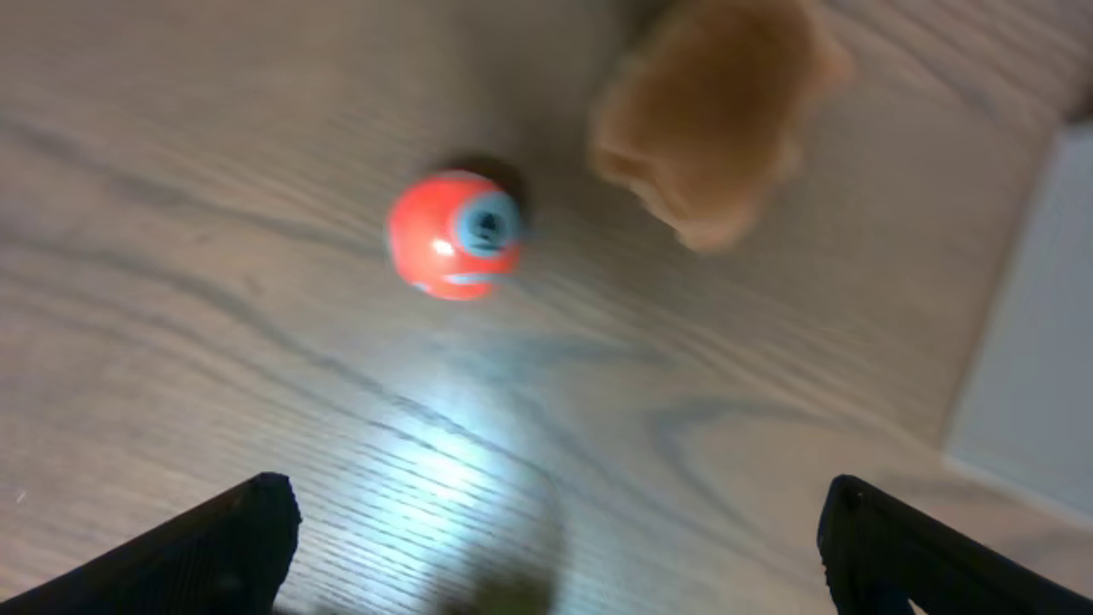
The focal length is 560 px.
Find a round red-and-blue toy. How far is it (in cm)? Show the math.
Location: (453, 221)
Edge pixels: (388, 235), (520, 235)
Apparent size = 520 - 388 = 132 px
Real size ~ 5.8 cm
Distance = focal length * real size / apparent size = 560 * 5.8 / 132 = 24.6 cm
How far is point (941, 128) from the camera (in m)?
0.292
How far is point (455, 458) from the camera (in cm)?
29.4
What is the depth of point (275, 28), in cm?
27.9
